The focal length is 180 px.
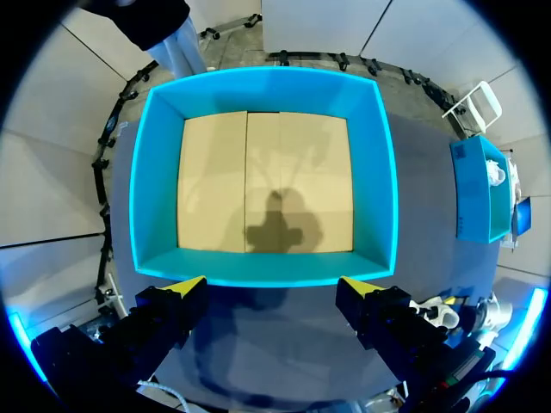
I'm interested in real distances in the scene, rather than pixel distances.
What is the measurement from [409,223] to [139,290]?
0.69 m

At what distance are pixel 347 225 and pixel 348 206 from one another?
0.04 metres

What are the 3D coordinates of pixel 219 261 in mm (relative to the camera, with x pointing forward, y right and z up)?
(281, -88, -82)

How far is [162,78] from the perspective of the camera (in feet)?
3.72

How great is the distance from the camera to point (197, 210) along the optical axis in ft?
1.11

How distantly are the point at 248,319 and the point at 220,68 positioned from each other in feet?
5.50

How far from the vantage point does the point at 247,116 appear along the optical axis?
1.100ft

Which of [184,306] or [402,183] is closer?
[184,306]

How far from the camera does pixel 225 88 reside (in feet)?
0.81

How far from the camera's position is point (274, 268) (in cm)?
25.4

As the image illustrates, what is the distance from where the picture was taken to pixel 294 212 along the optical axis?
342mm

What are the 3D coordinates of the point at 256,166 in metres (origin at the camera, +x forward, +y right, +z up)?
(0.341, -0.033, 0.085)

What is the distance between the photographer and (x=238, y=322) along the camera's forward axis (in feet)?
1.12

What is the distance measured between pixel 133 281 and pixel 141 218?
0.26 m

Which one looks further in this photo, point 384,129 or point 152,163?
point 152,163

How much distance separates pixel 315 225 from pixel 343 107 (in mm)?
243

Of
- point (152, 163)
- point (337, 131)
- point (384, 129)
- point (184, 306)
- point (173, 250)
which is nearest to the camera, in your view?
point (184, 306)

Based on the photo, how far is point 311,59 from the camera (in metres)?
1.14

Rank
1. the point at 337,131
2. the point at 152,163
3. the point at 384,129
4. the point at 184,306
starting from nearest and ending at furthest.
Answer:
the point at 184,306, the point at 384,129, the point at 152,163, the point at 337,131

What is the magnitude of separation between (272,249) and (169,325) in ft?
0.96

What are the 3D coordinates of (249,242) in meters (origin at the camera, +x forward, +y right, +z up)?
(0.341, -0.047, -0.060)

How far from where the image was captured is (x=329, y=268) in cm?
24.4
